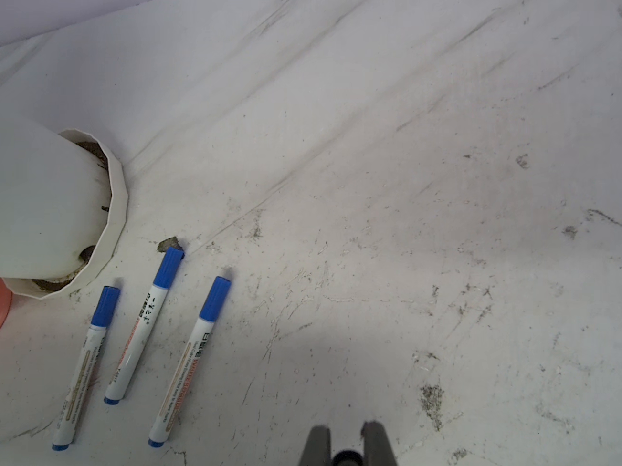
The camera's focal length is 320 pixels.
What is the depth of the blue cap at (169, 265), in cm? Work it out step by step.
Physical span ≈ 3.4 cm
Edge pixels: (160, 287), (176, 249)
Apparent span = √((176 - 160)² + (287 - 249)²) = 41 px
Distance = focal length · physical span / apparent span = 320 · 3.4 / 41 = 26.5 cm
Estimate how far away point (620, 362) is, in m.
0.195
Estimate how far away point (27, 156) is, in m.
0.252
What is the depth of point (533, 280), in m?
0.215
